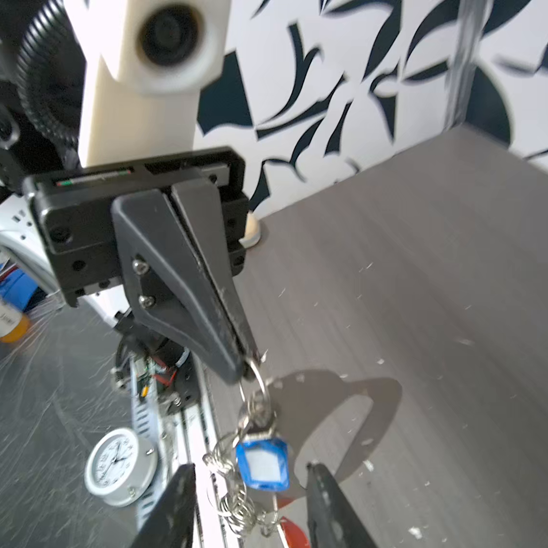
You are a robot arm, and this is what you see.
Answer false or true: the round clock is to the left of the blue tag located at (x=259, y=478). true
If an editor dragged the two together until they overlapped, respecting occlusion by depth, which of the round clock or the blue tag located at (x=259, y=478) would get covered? the round clock
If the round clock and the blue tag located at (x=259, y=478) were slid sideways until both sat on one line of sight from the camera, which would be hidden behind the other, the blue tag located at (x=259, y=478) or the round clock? the round clock
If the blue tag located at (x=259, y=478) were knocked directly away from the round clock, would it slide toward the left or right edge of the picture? right
